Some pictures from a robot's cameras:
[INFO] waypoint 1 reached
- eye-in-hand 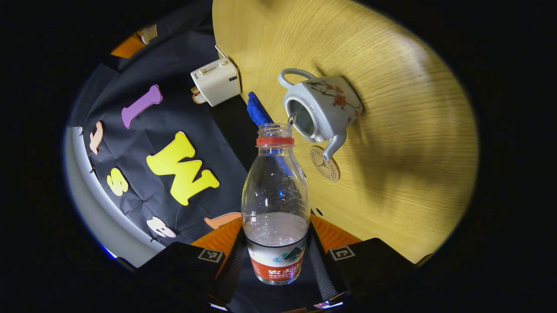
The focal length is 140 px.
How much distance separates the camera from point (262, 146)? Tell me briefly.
The depth is 9.5 centimeters.
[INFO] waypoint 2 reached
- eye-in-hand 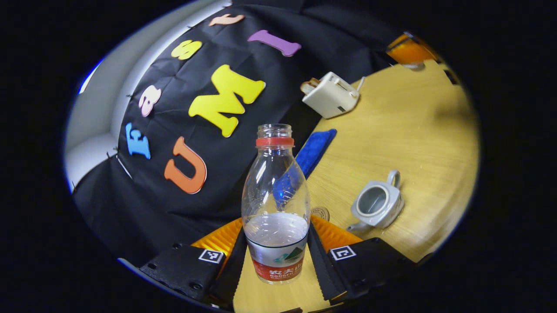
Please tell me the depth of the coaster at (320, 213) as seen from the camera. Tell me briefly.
Somewhere near 30.8 centimeters.
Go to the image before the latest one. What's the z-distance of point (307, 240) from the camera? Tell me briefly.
Maybe 9.5 centimeters.
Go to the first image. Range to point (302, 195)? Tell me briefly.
Maybe 9.5 centimeters.
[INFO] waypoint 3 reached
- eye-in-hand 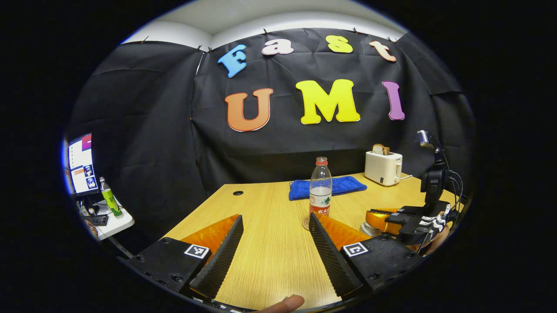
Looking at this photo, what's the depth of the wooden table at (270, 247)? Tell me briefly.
The wooden table at (270, 247) sits about 26.5 centimeters away.
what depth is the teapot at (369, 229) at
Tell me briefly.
Close to 19.9 centimeters.
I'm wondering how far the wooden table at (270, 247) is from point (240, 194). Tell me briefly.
roughly 38.8 centimeters
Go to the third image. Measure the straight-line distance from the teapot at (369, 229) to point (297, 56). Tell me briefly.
The distance is about 98.5 centimeters.
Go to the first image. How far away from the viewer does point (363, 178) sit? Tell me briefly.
The camera is 16.9 centimeters from point (363, 178).
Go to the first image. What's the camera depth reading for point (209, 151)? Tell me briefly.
58.6 centimeters from the camera.
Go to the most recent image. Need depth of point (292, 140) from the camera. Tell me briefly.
71.1 centimeters or so.
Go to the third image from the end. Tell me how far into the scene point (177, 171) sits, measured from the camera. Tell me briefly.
Estimated at 55.2 centimeters.
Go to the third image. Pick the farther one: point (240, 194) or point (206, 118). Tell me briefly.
Farther: point (206, 118)
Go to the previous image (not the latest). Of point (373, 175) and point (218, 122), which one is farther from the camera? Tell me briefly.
The farther one is point (218, 122).
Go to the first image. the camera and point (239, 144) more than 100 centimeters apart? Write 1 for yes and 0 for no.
0
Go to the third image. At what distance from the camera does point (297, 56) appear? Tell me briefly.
It's about 63.1 centimeters away.
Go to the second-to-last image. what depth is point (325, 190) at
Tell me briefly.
Maybe 36.1 centimeters.
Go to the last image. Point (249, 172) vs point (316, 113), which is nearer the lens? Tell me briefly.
The closer one is point (316, 113).
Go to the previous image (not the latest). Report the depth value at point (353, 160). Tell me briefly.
That's 33.4 centimeters.
